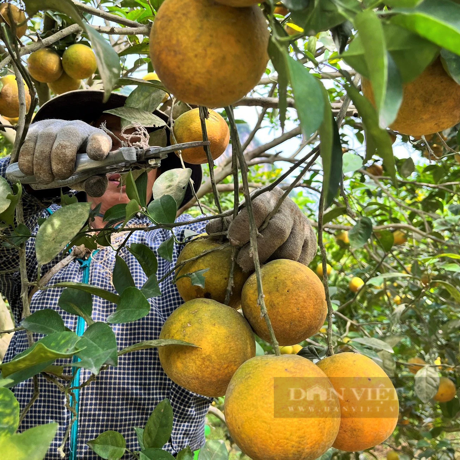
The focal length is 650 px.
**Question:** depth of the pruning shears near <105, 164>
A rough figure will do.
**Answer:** 577 millimeters

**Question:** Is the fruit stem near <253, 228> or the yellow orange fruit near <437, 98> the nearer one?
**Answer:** the yellow orange fruit

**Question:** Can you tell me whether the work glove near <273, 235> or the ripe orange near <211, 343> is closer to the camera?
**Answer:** the ripe orange

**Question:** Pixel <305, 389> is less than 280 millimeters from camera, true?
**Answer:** nope

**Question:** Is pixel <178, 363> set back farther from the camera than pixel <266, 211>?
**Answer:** nope

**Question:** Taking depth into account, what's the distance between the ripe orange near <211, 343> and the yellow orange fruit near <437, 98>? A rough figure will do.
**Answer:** 254 millimeters

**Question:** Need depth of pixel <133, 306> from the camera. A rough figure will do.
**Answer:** 508 millimeters

